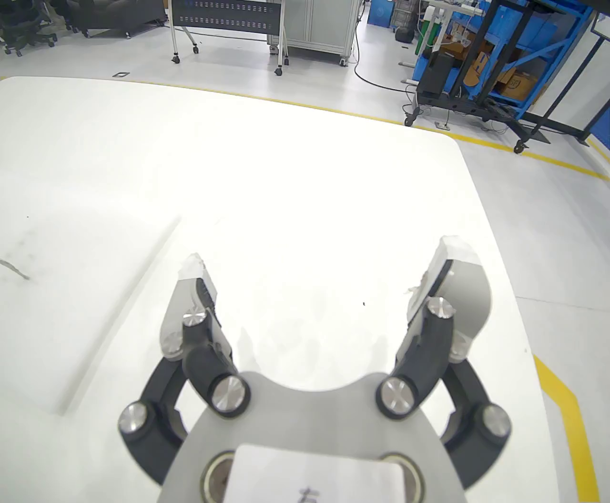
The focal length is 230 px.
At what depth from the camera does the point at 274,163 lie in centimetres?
32.4

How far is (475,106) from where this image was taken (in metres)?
2.25

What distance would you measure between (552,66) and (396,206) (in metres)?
3.74

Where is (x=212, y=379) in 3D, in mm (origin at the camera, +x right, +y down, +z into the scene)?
(-29, 40, 64)

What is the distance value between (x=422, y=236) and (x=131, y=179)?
1.232 ft

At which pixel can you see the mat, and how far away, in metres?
(71, 295), 0.191 metres

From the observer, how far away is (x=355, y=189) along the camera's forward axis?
12.27 inches

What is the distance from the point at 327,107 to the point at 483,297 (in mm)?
2377

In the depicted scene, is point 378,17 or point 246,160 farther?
point 378,17

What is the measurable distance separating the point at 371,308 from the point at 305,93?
8.262 feet

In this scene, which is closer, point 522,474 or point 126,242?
point 522,474

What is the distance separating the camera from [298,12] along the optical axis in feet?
8.25

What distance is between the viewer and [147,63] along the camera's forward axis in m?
2.29

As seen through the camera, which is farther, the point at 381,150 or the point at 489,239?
the point at 381,150

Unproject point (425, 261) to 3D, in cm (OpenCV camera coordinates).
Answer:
(12.9, 2.2, 25.7)

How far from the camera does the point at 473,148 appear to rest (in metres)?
2.01

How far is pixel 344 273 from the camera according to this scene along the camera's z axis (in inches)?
9.41

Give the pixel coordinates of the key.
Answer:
(14, 270)

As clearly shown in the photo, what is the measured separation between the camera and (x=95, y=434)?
0.14 m
